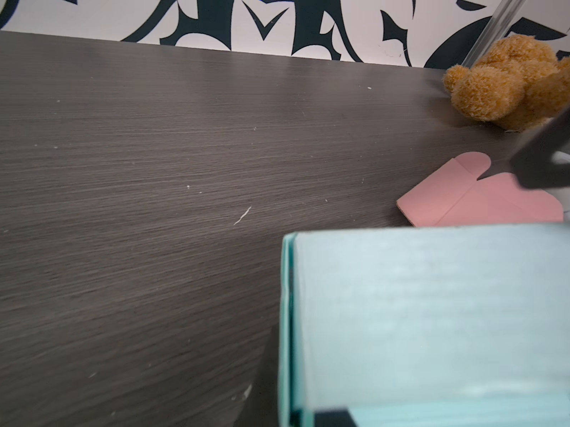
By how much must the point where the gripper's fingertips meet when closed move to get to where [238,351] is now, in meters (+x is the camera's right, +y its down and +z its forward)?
(-0.030, 0.031, 0.053)

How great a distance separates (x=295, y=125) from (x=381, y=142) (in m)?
0.119

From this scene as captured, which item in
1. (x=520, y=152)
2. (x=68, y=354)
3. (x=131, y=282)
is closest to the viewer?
(x=520, y=152)

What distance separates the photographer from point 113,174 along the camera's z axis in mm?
210

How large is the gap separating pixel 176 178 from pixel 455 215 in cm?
28.7

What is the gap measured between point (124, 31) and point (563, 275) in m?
0.540

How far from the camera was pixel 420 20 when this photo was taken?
51.8 centimetres

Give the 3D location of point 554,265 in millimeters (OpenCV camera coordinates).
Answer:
(71, 13, 61)

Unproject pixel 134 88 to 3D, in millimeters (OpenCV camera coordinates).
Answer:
(-183, -143, 291)

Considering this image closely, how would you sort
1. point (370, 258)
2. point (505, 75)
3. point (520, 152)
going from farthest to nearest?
point (505, 75)
point (520, 152)
point (370, 258)

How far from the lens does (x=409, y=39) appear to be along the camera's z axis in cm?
54.3

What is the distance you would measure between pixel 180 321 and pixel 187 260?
39 millimetres

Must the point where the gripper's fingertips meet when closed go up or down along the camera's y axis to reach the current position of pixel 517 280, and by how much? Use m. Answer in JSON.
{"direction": "up", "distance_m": 0.031}

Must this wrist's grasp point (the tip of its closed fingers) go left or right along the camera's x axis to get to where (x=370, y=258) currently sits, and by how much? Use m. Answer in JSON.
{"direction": "right", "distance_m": 0.020}

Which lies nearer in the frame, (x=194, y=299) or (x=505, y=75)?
(x=194, y=299)

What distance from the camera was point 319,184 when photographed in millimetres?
248

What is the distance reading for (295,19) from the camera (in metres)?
0.441

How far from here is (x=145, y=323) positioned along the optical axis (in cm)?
15.0

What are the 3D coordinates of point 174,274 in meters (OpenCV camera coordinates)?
(-0.076, 0.039, 0.170)

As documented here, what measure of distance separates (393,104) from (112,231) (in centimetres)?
42.4

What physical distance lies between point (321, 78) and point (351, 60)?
18.4 cm

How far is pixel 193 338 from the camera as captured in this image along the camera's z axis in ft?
0.491

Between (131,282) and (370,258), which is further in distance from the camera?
(131,282)

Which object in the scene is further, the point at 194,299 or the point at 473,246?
the point at 194,299

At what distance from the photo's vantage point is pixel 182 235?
189mm

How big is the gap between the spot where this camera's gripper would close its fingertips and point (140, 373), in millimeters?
96

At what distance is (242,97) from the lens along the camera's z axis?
324 mm
